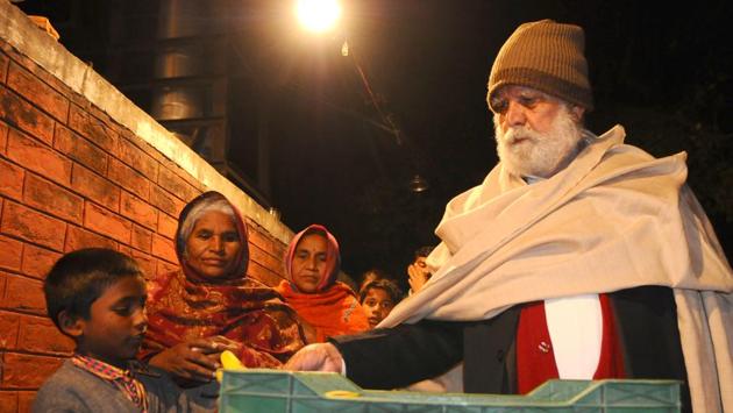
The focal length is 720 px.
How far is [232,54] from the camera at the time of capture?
9672mm

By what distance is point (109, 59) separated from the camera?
891 cm

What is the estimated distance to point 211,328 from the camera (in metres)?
3.71

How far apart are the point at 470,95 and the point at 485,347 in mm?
11869

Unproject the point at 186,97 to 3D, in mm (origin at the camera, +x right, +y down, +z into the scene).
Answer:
(-2079, -1265, 8273)

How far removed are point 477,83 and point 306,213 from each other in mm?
6776

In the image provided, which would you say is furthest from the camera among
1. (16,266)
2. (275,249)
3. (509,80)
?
(275,249)

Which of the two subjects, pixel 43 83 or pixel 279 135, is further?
pixel 279 135

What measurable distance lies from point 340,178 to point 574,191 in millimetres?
16353

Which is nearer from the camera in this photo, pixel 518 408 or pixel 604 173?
pixel 518 408

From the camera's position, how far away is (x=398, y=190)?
1650 centimetres

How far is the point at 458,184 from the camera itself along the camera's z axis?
15.2 meters

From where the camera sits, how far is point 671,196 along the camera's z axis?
2.31 m

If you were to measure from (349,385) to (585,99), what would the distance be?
1923mm

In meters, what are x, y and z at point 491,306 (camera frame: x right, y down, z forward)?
(0.41, 0.33, 2.33)

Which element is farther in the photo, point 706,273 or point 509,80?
point 509,80

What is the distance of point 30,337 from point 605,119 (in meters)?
10.2

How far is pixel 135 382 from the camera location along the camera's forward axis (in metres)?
3.09

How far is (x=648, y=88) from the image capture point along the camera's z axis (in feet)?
39.4

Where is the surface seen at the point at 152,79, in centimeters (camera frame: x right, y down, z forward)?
(-250, -148, 836)

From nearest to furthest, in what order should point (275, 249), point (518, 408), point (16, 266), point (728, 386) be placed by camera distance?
1. point (518, 408)
2. point (728, 386)
3. point (16, 266)
4. point (275, 249)

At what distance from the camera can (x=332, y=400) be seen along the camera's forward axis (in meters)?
1.09

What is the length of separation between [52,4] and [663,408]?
36.3ft
